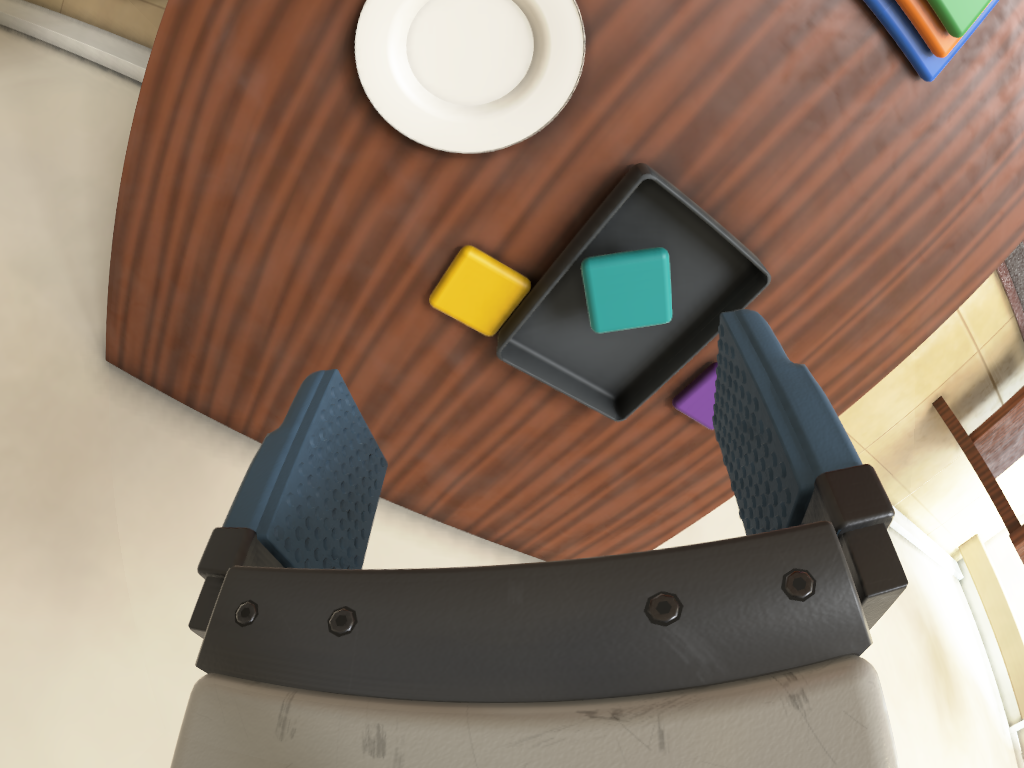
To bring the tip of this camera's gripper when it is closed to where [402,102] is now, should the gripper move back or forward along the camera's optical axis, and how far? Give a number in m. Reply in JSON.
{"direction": "forward", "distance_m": 0.152}

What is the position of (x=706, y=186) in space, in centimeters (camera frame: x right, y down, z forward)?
(13.6, -13.9, 32.5)

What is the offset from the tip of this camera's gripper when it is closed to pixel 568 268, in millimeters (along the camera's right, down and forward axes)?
(33, -82, 211)

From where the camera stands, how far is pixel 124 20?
78.0cm

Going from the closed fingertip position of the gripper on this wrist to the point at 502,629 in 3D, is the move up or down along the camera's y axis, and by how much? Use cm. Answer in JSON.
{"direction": "down", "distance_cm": 2.7}

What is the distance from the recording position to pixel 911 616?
1.355 metres

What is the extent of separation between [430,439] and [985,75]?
0.606 m

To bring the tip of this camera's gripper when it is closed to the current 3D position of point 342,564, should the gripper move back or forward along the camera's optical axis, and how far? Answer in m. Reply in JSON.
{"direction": "back", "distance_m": 0.019}

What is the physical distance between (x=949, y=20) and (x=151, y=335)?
71.1 centimetres

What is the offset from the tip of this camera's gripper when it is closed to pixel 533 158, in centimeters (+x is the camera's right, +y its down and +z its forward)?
(0.9, -15.4, 18.9)

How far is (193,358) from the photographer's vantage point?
44.3 centimetres

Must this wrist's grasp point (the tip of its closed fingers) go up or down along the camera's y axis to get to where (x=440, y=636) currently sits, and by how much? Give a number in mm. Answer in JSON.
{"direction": "down", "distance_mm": 29}

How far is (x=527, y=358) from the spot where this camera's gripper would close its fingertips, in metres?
0.284

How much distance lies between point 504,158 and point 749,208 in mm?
180

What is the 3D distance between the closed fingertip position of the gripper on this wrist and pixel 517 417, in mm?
346

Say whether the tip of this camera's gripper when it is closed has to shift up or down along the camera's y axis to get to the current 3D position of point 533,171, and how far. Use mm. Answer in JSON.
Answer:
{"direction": "up", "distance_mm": 147}

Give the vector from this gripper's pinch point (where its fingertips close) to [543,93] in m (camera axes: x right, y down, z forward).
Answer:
(0.014, -0.181, 0.148)

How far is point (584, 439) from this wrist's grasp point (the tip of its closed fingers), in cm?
37.1

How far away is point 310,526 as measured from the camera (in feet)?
0.335

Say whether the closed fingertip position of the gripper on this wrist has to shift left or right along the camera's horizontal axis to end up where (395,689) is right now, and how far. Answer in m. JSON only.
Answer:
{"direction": "left", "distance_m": 0.020}
